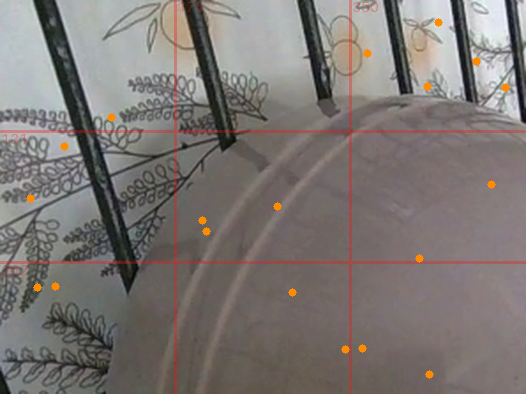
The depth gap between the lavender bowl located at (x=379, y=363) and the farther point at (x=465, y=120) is 0.02 meters.
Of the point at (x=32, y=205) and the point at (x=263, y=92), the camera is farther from the point at (x=263, y=92).
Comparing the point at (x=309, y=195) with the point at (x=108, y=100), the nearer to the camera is the point at (x=309, y=195).
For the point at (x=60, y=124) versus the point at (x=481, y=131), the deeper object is the point at (x=60, y=124).
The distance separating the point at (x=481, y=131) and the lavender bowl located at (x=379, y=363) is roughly 0.04 meters.
